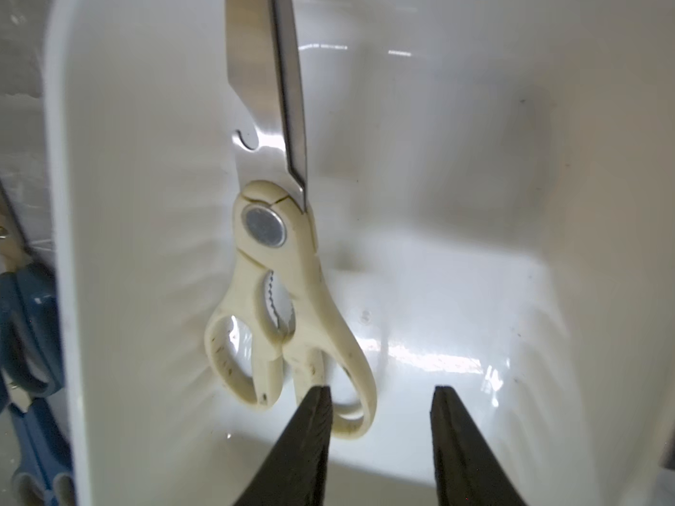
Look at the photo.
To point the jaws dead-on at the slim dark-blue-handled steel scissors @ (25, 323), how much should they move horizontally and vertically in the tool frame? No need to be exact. 20 cm to the left, 5 cm down.
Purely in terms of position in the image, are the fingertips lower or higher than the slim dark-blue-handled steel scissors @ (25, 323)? Lower.
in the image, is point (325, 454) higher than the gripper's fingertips No.
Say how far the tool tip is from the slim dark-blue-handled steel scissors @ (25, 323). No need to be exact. 22 cm.
